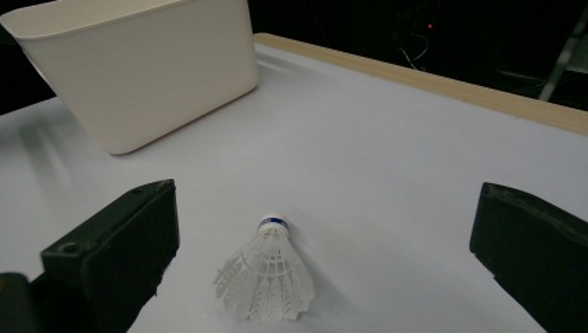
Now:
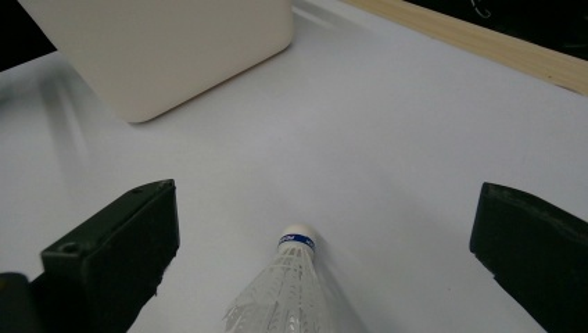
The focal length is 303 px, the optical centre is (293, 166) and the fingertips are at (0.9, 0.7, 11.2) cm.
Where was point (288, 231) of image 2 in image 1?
[265, 217]
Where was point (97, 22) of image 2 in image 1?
[94, 65]
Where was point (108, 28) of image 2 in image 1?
[103, 70]
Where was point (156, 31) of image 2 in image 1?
[142, 72]
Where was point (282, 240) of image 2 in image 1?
[260, 224]
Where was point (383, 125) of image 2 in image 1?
[341, 140]
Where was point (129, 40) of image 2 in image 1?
[119, 80]
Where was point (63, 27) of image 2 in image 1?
[64, 71]
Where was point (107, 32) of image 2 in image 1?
[101, 73]
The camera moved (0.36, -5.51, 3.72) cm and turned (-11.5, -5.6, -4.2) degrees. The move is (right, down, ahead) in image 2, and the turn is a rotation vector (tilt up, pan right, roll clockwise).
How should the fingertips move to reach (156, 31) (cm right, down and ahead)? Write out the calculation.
In image 1: (142, 72)
Lens distortion: small
Corrected for the turn = (142, 72) rotated by (11.5, 5.6, 4.2) degrees = (176, -5)
Disparity in y = -5 - 31 = -36 px
Pixels from centre = -5 - 166 = -171 px
Depth = (focal length × move down - pixels from centre × move ahead) / disparity = (303 × (-5.51) - (-171) × 3.72) / (-36) = (-1669.53 - (-636.12)) / (-36) = -1033.41 / (-36) = 28.7 cm
Right of the camera ≈ -13.1 cm
Down from the camera ≈ -12.9 cm
From the fingertips = (right, down, depth) - fingertips = (-13.1, -12.9, 28.7) - (0.9, 0.7, 11.2) = (-14.0, -13.6, 17.5) cm
If I closed now, would that point be between the fingertips? no
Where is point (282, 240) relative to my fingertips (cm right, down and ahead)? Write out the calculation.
In image 1: (260, 224)
Lens distortion: small
Corrected for the turn = (260, 224) rotated by (11.5, 5.6, 4.2) degrees = (288, 161)
Disparity in y = 161 - 240 = -79 px
Pixels from centre = 161 - 166 = -5 px
Depth = (focal length × move down - pixels from centre × move ahead) / disparity = (303 × (-5.51) - (-5) × 3.72) / (-79) = (-1669.53 - (-18.6)) / (-79) = -1650.93 / (-79) = 20.9 cm
Right of the camera = (x - centre x) × depth / focal length = (282 - 293) × 20.9 / 303 = -0.8 cm
Down from the camera = (y - centre y) × depth / focal length = (240 - 166) × 20.9 / 303 = 5.1 cm
From the fingertips = (right, down, depth) - fingertips = (-0.8, 5.1, 20.9) - (0.9, 0.7, 11.2) = (-1.7, 4.4, 9.7) cm
If I closed now, would that point be between the fingertips? no
